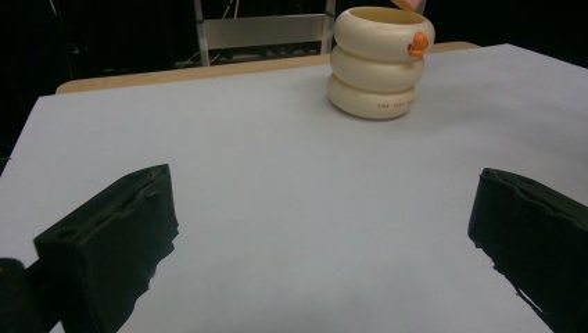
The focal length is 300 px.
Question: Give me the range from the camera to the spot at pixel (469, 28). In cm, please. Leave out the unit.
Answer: 88.7

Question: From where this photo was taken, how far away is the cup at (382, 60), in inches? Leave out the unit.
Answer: 11.5

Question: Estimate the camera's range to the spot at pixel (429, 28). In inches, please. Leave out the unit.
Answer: 11.6

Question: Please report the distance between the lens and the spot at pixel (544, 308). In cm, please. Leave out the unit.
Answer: 6.7

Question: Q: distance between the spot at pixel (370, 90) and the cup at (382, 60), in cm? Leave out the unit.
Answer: 3.2

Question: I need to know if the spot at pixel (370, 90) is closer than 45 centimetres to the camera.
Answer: yep

